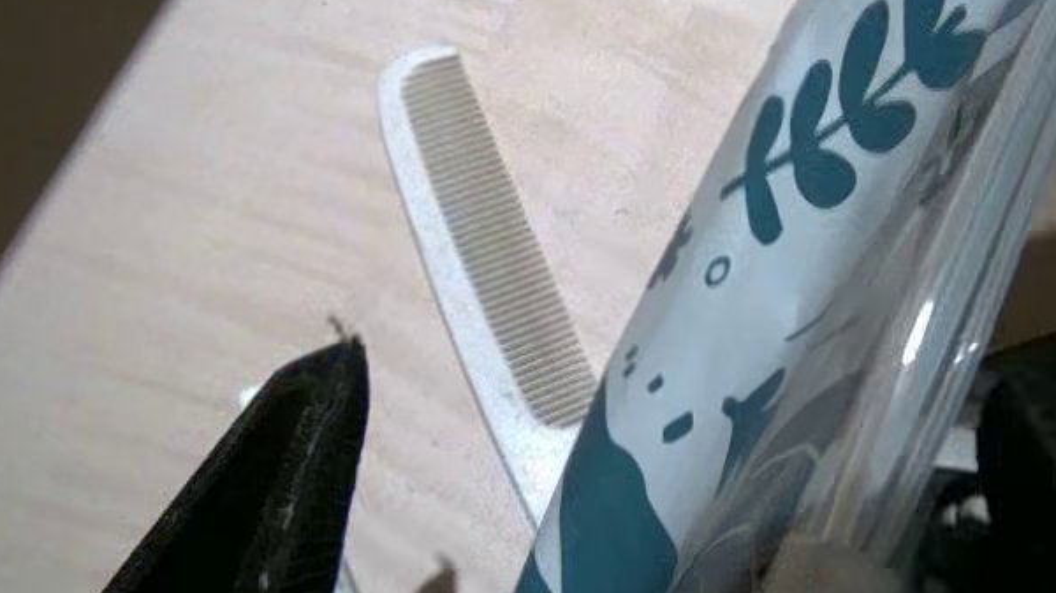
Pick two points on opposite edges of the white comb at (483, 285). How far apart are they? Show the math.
Real span ≈ 2.7 cm
Edge pixels: (437, 304), (545, 260)
Span in pixels = √((545 - 437)² + (304 - 260)²) = 117 px
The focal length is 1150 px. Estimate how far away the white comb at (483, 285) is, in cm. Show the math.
Depth = focal length · real span / span in pixels = 1150 · 2.7 / 117 = 26.5 cm
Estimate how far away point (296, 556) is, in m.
0.099
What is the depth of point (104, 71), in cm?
27.9
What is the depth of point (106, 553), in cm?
25.3
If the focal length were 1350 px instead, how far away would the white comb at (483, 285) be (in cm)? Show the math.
Depth = focal length · real span / span in pixels = 1350 · 2.7 / 117 = 31.2 cm
